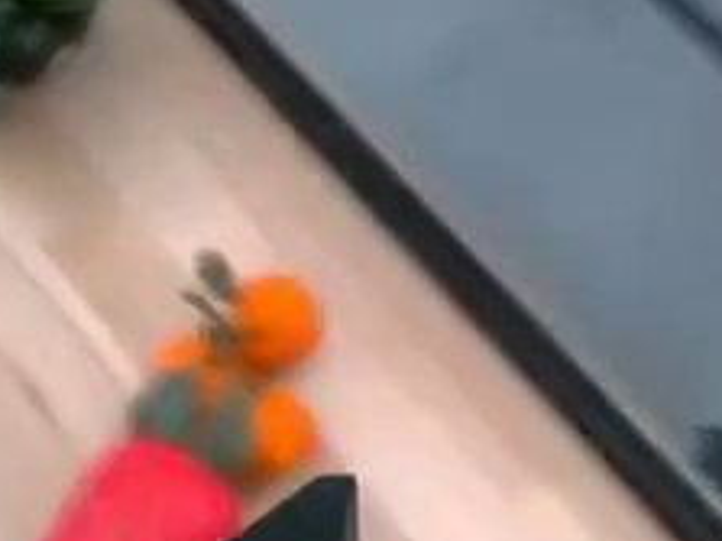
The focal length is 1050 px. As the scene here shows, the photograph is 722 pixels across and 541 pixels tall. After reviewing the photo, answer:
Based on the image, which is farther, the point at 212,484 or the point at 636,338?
the point at 636,338

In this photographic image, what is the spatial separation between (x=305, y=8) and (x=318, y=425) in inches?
54.82

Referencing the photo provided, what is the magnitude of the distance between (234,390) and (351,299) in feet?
0.362

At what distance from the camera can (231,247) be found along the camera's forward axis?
542 mm

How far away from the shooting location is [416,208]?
1.825 ft

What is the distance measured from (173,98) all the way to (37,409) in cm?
19.0

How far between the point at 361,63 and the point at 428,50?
0.125 metres

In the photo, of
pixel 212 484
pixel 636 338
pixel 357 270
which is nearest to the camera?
pixel 212 484

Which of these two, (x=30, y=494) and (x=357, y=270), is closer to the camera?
(x=30, y=494)

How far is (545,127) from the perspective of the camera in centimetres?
174.9

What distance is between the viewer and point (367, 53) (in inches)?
69.40

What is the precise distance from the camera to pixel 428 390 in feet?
1.704

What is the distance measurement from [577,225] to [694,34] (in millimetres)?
539

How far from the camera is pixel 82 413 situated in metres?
0.486

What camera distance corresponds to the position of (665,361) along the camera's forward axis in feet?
5.085

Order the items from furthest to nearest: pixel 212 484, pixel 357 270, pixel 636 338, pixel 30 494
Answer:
pixel 636 338
pixel 357 270
pixel 30 494
pixel 212 484

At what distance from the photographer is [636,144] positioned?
5.803 ft

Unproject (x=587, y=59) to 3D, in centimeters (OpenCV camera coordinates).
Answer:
(40.3, -37.0, 185.3)

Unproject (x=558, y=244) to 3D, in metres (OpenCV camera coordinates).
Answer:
(0.311, -0.040, 1.627)

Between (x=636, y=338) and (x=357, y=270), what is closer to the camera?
(x=357, y=270)

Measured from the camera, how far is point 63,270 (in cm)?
52.1

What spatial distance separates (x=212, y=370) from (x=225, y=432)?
3.4 cm

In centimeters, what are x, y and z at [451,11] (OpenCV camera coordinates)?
(16.2, -44.9, 185.4)
